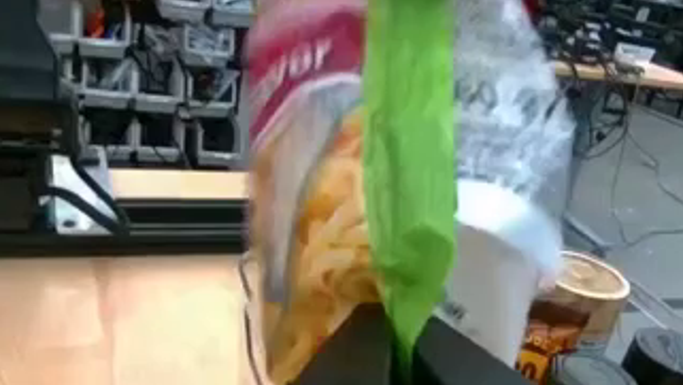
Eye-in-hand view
<question>Is pixel column 320, row 371 less than 3.4 cm away from where the picture was taken? Answer yes or no.</question>
<answer>no</answer>
<question>For the log: distance between pixel column 424, row 13 and pixel column 450, row 45? Report lengths in centimeters. Reply in plain English.</question>
<answer>Straight line: 0.6 cm.</answer>
<question>Estimate how far from the lens pixel column 530, row 343 is. Report lengths in centimeters. Reply in plain English.</question>
<answer>35.8 cm, roughly.</answer>
<question>Find the distance between pixel column 141, row 122 and the camera. Report lengths in centimeters. Reply in plain English.</question>
<answer>The depth is 214.7 cm.</answer>
